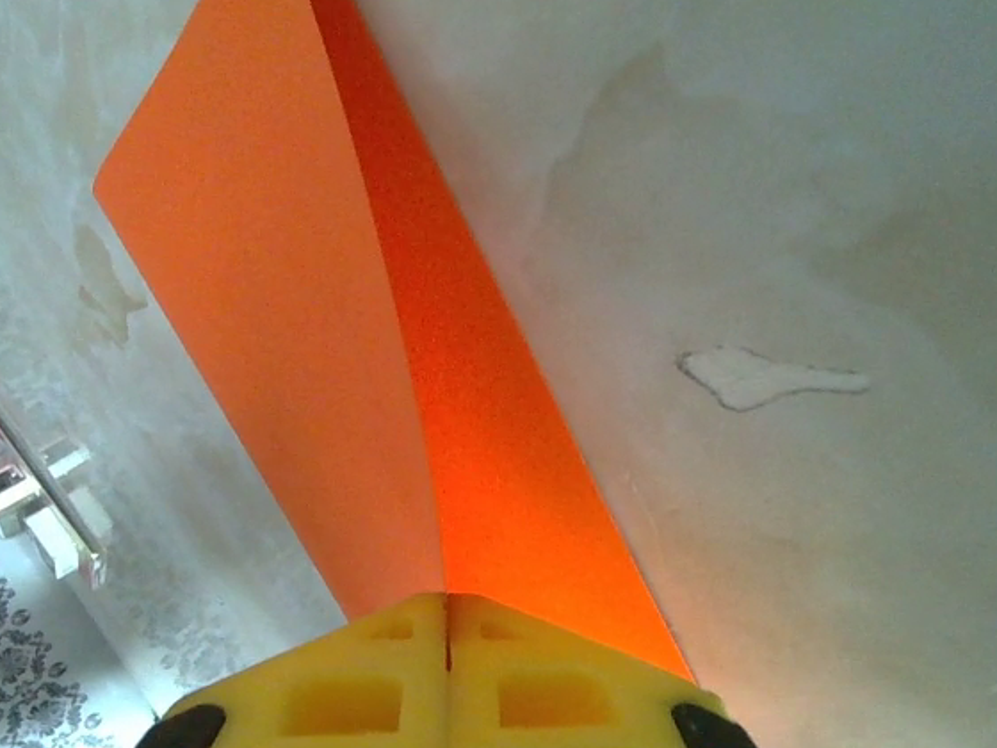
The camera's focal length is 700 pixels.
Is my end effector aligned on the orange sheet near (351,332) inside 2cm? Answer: no
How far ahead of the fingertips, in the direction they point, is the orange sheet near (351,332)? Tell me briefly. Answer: The orange sheet near (351,332): 2.8cm.
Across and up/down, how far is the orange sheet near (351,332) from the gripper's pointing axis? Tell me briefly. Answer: Move the gripper 1.4cm left and 3.1cm up.
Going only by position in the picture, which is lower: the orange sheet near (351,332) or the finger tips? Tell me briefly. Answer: The finger tips are lower in the picture.
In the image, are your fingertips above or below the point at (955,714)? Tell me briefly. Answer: The fingertips appear above the point at (955,714) in the image.
